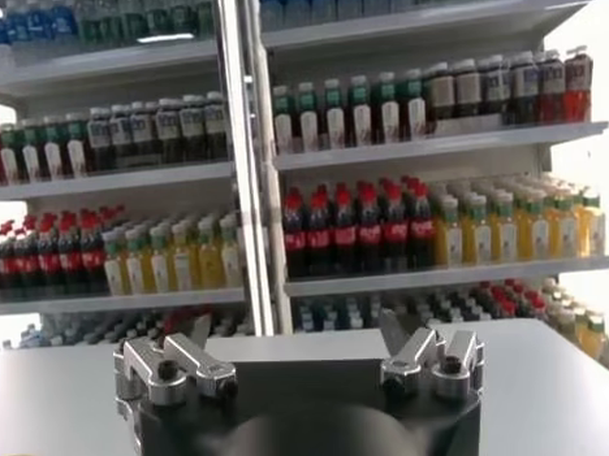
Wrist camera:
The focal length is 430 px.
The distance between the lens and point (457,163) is 1.507 m.
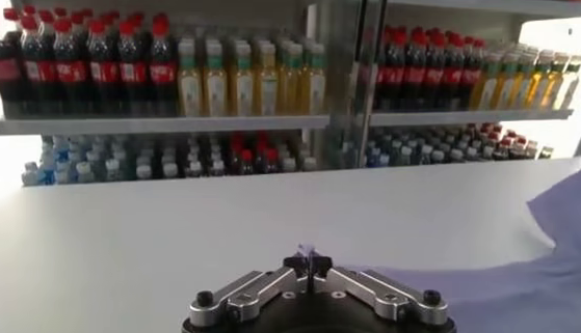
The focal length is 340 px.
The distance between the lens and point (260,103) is 0.998 m.
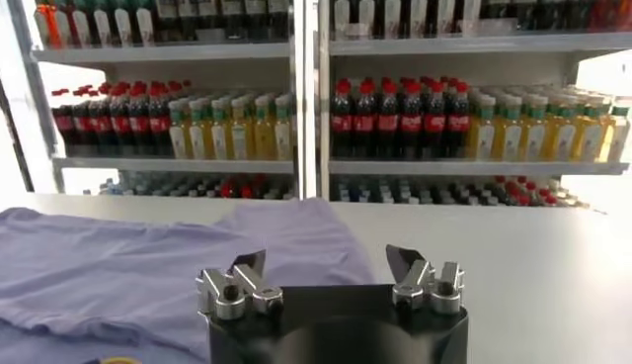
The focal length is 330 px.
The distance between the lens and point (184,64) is 1.335 m.
